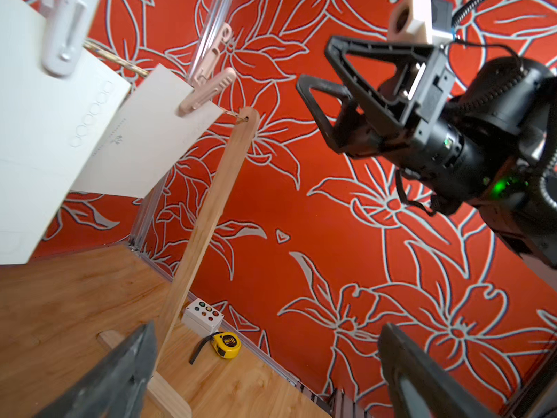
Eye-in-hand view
how much do i slide the jaws over and up or down so they're lined up on the white clothespin near x=68, y=15
1) 99 mm to the right, 113 mm up
2) 99 mm to the right, 113 mm down
3) 99 mm to the left, 113 mm down
4) 99 mm to the left, 113 mm up
4)
how far do I still have to push forward to be even with the white clothespin near x=68, y=15
1) 157 mm
2) 307 mm
3) 80 mm
3)
